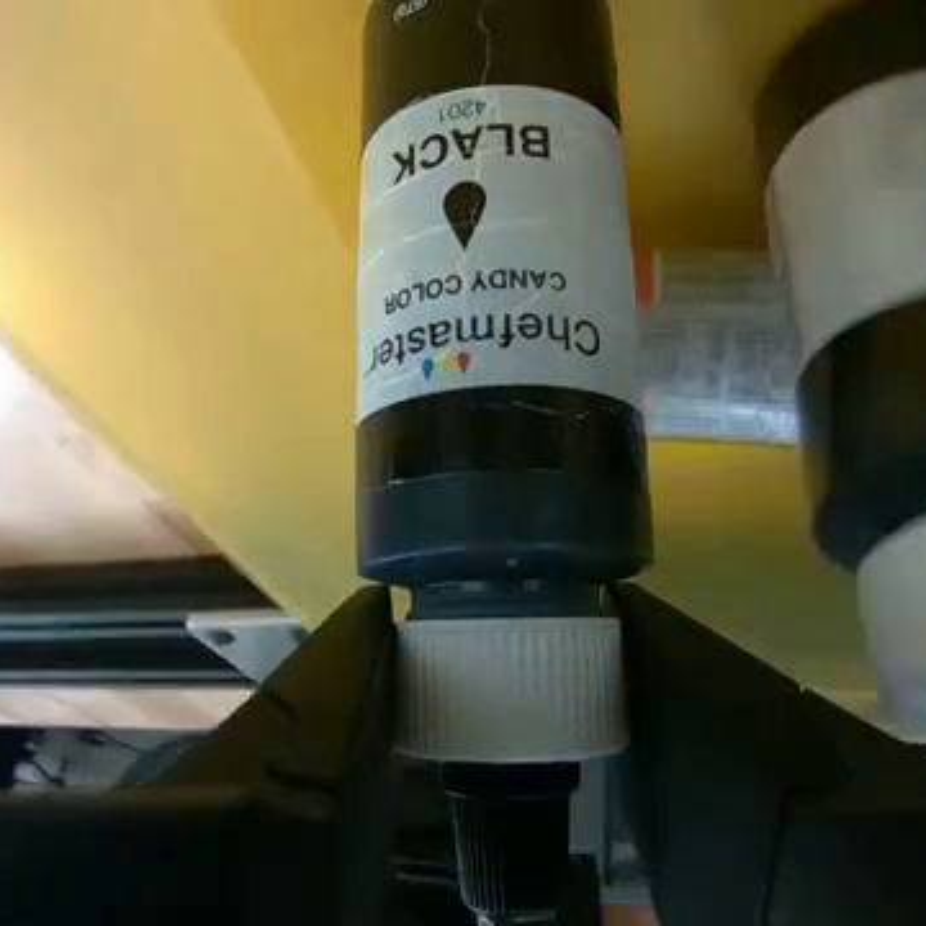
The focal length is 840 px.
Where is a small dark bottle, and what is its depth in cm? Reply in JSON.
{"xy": [502, 446], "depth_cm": 8.4}
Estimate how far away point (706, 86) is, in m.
0.126
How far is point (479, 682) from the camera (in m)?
0.084
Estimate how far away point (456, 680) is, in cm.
8.4
